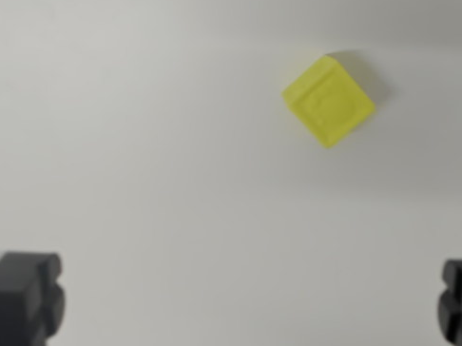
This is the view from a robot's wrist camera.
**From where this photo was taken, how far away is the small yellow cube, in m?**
About 0.399 meters.

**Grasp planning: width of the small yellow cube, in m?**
Probably around 0.054 meters.

